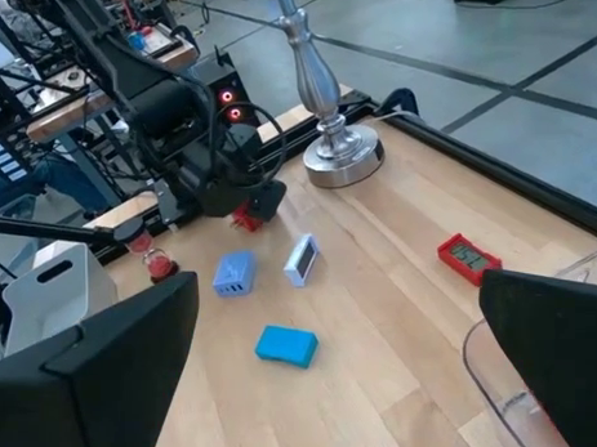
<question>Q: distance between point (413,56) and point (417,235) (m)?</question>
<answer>2.74</answer>
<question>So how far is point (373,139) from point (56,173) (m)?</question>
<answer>1.88</answer>
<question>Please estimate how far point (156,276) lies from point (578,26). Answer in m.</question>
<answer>2.83</answer>
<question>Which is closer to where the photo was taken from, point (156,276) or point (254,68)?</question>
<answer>point (156,276)</answer>
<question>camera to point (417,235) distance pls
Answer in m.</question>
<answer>0.52</answer>
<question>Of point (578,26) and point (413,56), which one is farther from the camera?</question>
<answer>point (413,56)</answer>
